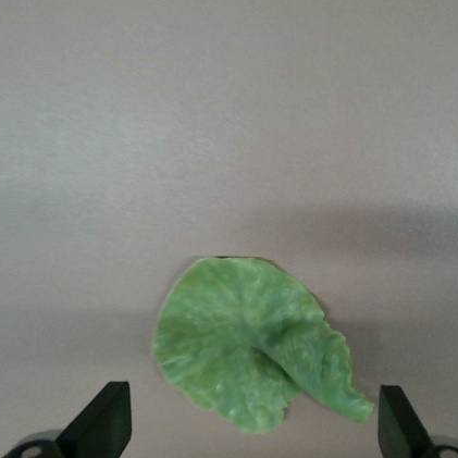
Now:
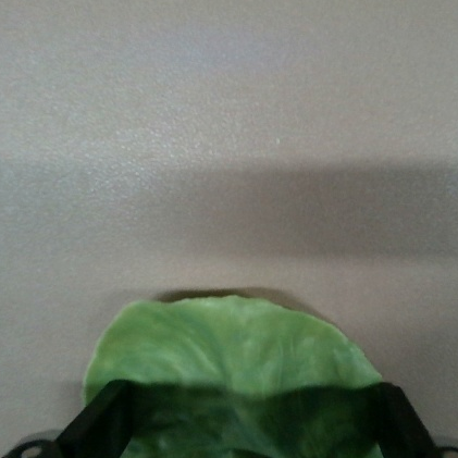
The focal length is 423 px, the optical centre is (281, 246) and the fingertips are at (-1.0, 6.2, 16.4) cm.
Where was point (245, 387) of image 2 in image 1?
[252, 309]
